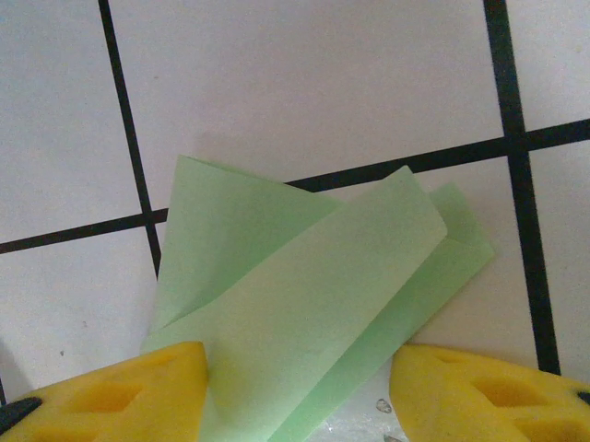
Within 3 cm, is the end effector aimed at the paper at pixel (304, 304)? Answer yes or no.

Yes.

